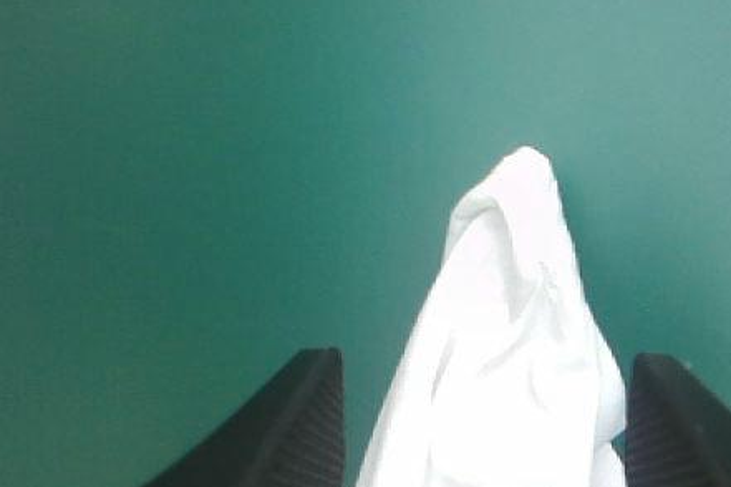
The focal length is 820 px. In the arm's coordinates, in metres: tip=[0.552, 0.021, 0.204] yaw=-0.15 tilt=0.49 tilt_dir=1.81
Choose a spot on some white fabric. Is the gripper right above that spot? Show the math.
White fabric: at (522, 390)
Where the gripper would land: (555, 347)
Error right in the picture: about -0.008 m
Error up in the picture: about -0.012 m
Picture right, in the arm's axes = (cos(yaw), sin(yaw)) = (cos(-0.15), sin(-0.15)) = (0.989, -0.149)
Picture up, in the arm's axes = (-sin(yaw), cos(yaw)) = (0.149, 0.989)
Move = error right * picture right + error up * picture up = -0.008 * (0.989, -0.149) + (-0.012) * (0.149, 0.989) = (-0.010, -0.011) m
New position = tip + move = (0.552, 0.021) + (-0.010, -0.011) = (0.542, 0.010) m
Length of the move = sqrt((-0.010)^2 + (-0.011)^2) = 0.015 m
Lined up (within 0.02 m)? 0.015 < 0.02, so yes
